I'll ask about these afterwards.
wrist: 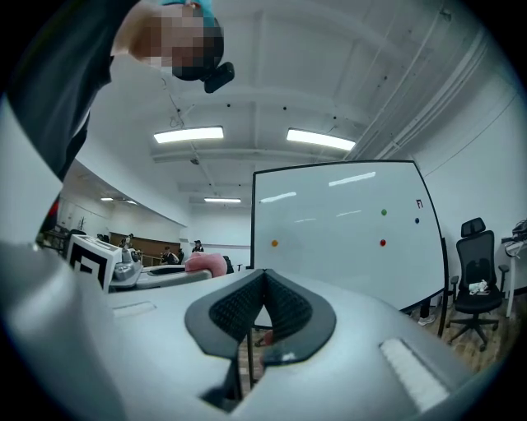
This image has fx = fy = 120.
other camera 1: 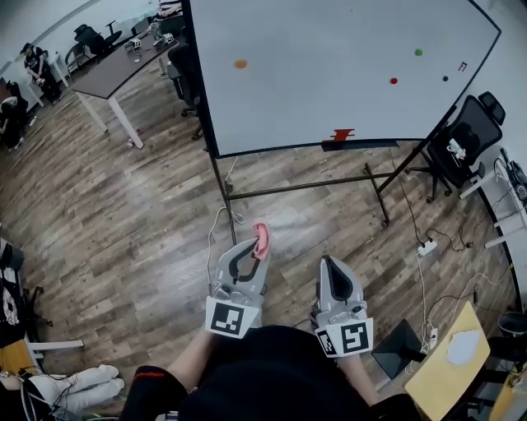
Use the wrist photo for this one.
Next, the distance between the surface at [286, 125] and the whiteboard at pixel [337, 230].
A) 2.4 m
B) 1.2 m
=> A
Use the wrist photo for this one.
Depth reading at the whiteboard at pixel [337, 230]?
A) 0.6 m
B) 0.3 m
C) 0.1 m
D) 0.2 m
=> A
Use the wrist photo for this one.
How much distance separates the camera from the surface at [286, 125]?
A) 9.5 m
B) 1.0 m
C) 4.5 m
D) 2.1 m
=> D
